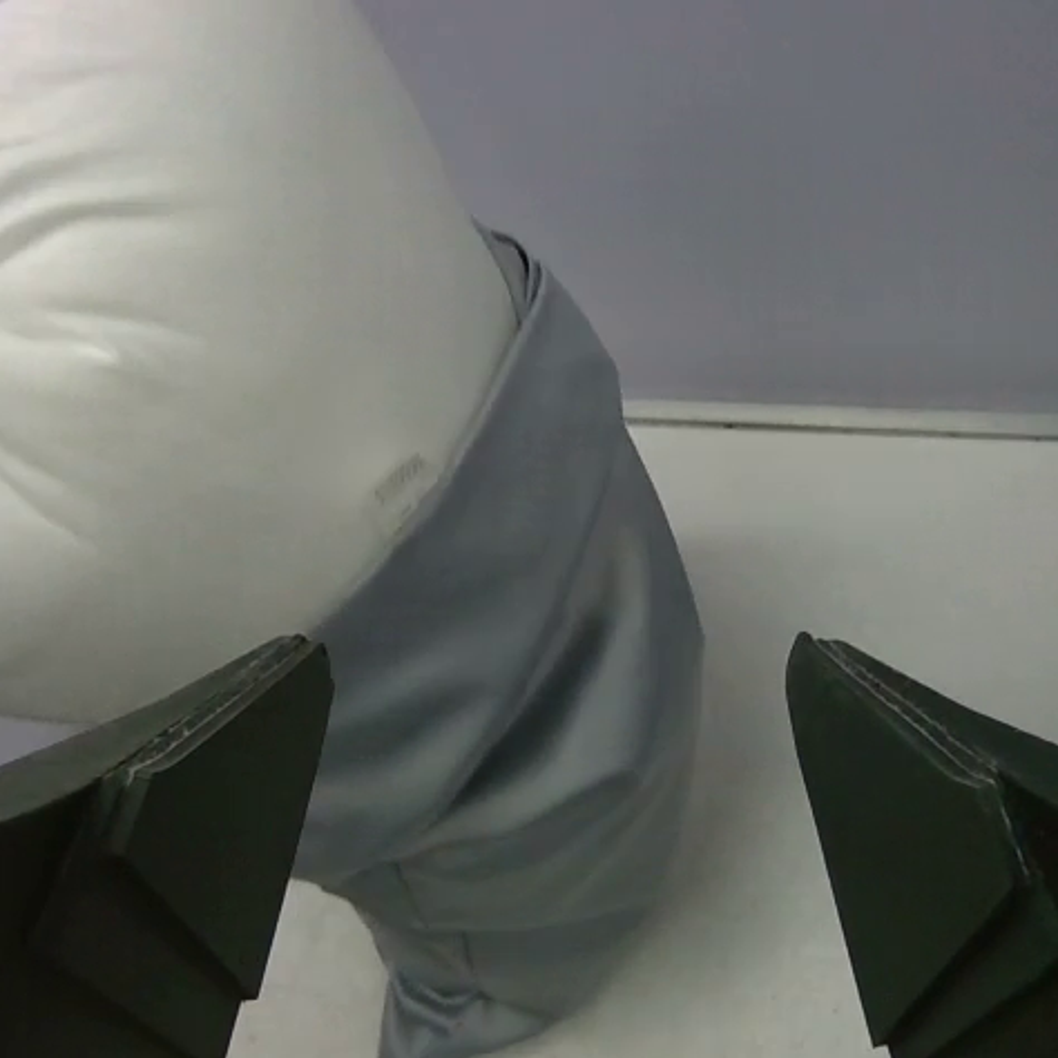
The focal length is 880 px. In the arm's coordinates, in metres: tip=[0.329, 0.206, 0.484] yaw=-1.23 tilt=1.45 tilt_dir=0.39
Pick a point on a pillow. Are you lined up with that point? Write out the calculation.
Pillow: at (161, 335)
Where the gripper would land, going straight down: (816, 972)
Error right in the picture: about -0.130 m
Error up in the picture: about 0.129 m
Picture right, in the arm's axes = (cos(yaw), sin(yaw)) = (cos(-1.23), sin(-1.23)) = (0.334, -0.942)
Picture up, in the arm's axes = (-sin(yaw), cos(yaw)) = (0.942, 0.334)
Move = error right * picture right + error up * picture up = -0.130 * (0.334, -0.942) + 0.129 * (0.942, 0.334) = (0.078, 0.166) m
Goal = tip + move = (0.329, 0.206) + (0.078, 0.166) = (0.407, 0.372) m
Distance to move = sqrt(0.078^2 + 0.166^2) = 0.183 m
Lined up (within 0.02 m)? 0.183 >= 0.02, so no
